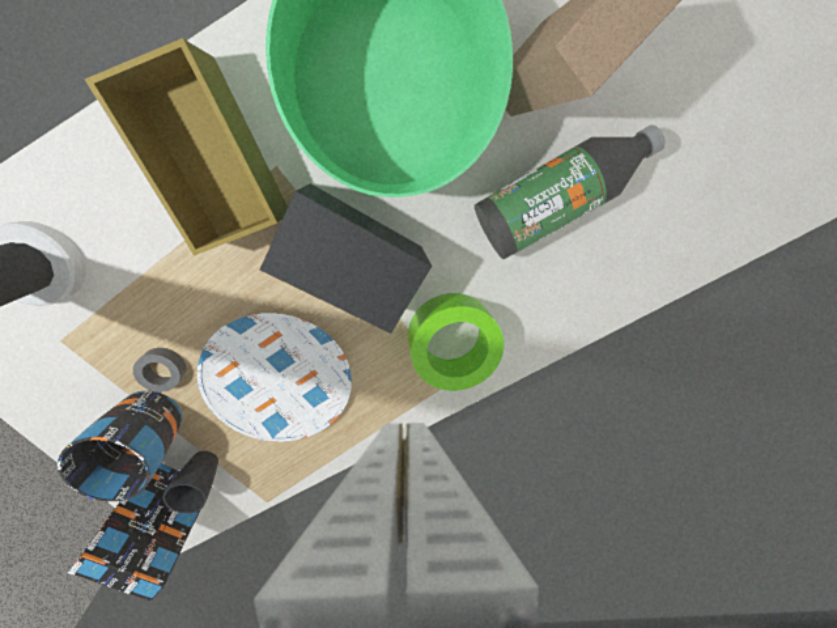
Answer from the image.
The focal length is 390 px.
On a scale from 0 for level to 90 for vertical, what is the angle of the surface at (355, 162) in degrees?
0°
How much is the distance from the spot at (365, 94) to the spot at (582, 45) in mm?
223 mm
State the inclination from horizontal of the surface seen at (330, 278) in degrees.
0°
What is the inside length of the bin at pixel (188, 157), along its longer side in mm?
148 mm
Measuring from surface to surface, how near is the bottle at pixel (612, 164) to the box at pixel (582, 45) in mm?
56 mm
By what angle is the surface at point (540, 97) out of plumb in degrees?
0°
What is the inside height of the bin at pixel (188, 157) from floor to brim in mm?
63 mm
